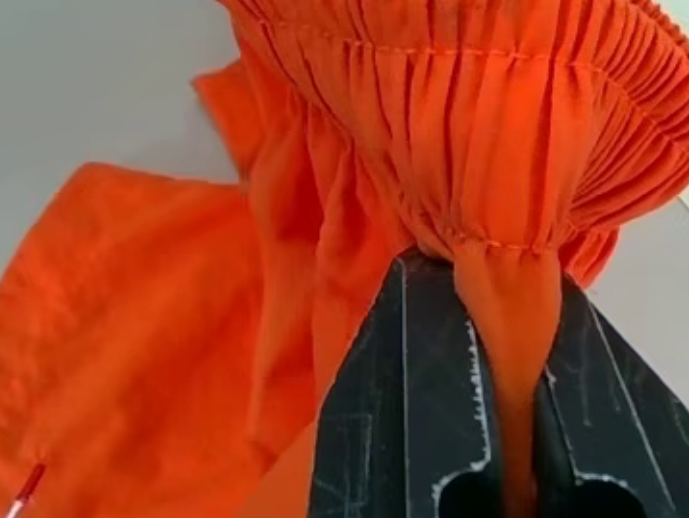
Query: I wonder if pixel (206, 83) is further away from the camera than pixel (66, 476).
Options: No | Yes
Result: Yes
Query: Is pixel (158, 376) set back farther from the camera than pixel (574, 12)?
Options: Yes | No
Result: Yes
Query: Which of the two, pixel (20, 440) or pixel (572, 343), is further from the camera?
Options: pixel (20, 440) | pixel (572, 343)
Result: pixel (20, 440)
Query: What distance is pixel (81, 378) from the camera at?
Options: 48 centimeters | 27 centimeters
Result: 27 centimeters
